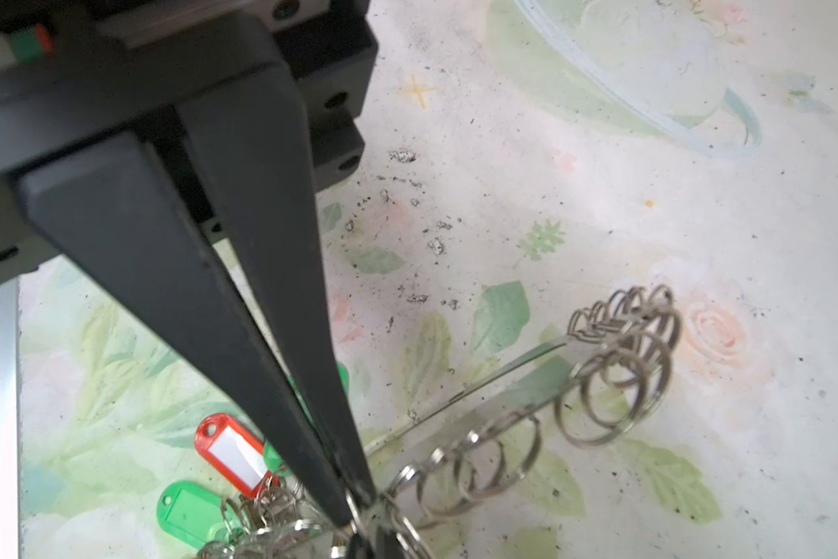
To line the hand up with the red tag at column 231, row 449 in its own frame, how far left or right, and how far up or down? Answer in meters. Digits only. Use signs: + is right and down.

-0.065, 0.065

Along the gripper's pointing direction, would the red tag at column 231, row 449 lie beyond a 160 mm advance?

No.

